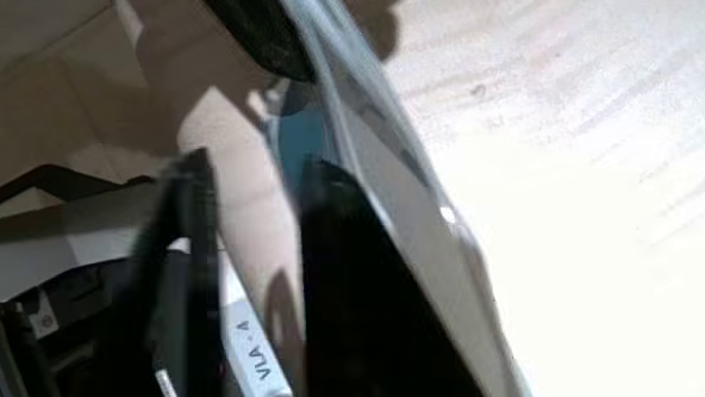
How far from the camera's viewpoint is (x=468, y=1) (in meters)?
0.31

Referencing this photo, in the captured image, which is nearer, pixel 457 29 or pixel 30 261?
pixel 457 29

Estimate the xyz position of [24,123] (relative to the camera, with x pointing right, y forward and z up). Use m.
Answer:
(-0.514, 1.138, 0.119)

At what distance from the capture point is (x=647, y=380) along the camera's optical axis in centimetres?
26.8

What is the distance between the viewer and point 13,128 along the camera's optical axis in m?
1.14

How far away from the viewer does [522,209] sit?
284mm

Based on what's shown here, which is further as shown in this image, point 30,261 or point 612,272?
point 30,261

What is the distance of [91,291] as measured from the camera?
34.14 inches

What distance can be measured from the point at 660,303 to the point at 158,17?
0.695 feet

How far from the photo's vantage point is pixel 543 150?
28.9 centimetres

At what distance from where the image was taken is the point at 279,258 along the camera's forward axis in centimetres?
28.4

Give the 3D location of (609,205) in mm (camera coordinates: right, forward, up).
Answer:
(84, 283, -2)

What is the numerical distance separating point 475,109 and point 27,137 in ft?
3.28

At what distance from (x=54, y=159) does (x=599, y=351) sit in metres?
1.01

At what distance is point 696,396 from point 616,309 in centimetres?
3.4

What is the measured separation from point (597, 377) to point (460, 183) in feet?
0.25

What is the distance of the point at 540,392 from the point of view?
0.881 ft

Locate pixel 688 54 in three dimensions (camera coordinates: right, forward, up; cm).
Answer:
(11.3, 29.5, 5.0)

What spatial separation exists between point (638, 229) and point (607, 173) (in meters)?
0.02

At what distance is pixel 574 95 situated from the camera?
0.964ft
